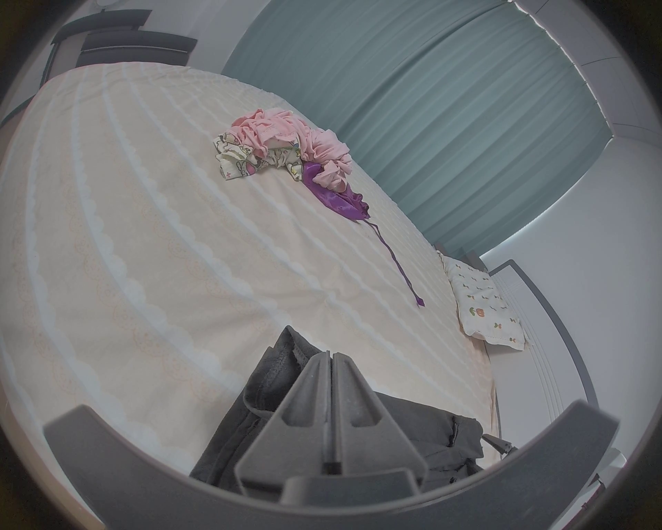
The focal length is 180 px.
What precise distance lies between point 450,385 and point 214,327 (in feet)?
1.652

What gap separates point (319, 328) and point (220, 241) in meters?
0.152

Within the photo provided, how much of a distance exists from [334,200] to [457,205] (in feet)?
4.537

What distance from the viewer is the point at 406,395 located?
0.756 ft

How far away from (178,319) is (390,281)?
391 millimetres

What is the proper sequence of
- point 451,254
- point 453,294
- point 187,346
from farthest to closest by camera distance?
point 451,254
point 453,294
point 187,346

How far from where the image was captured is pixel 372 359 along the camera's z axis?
0.232 meters

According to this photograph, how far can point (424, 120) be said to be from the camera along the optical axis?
1021 millimetres

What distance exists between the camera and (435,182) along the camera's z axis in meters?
1.234

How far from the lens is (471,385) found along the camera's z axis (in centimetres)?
42.5

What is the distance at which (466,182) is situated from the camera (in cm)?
113.6

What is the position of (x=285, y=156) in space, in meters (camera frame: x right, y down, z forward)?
(-0.099, -0.236, 0.347)

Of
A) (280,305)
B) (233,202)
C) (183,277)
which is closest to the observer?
(183,277)

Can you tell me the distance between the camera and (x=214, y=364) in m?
0.117

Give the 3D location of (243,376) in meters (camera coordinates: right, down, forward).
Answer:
(-0.074, 0.094, 0.126)

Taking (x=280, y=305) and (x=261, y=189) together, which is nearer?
(x=280, y=305)

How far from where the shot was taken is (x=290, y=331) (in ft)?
0.499

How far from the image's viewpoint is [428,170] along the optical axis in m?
1.211

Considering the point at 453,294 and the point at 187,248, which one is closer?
the point at 187,248

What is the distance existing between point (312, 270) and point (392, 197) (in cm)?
141.8

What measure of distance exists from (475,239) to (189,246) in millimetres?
1889

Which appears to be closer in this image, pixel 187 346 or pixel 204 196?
pixel 187 346

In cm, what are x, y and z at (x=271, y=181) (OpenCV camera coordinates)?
(-11.4, -15.9, 31.1)
